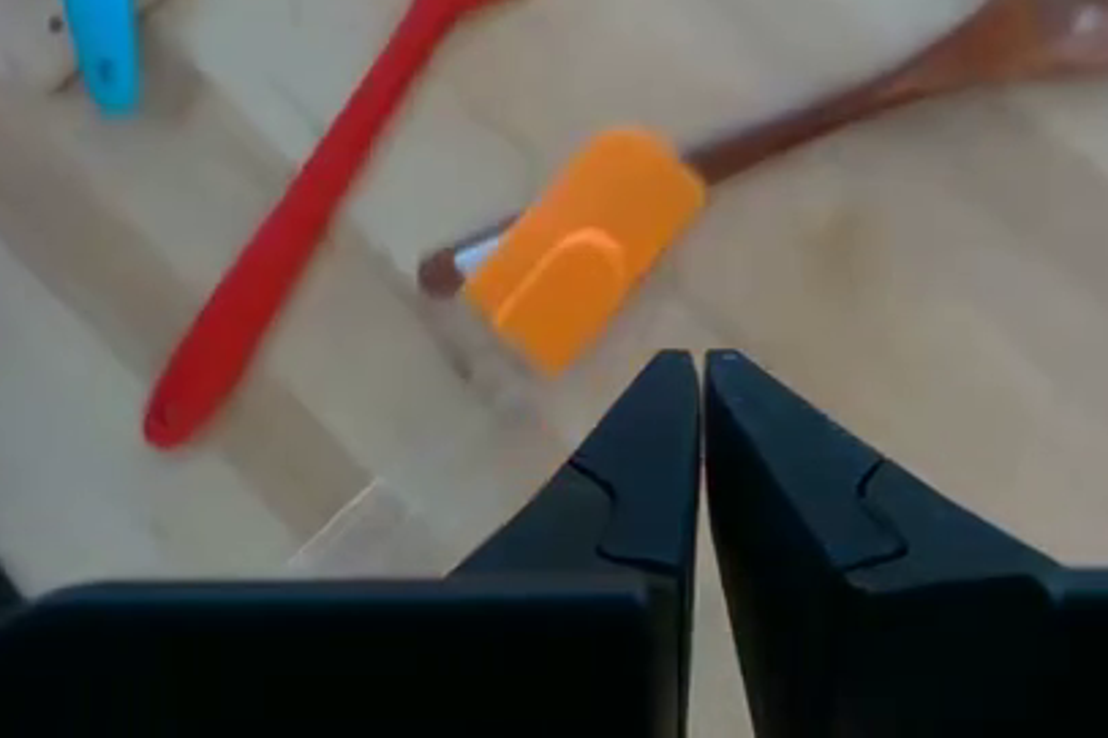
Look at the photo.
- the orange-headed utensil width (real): 0.032 m.
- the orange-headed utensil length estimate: 0.062 m.
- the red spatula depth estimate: 0.235 m.
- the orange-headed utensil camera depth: 0.212 m.
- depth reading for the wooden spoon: 0.205 m.
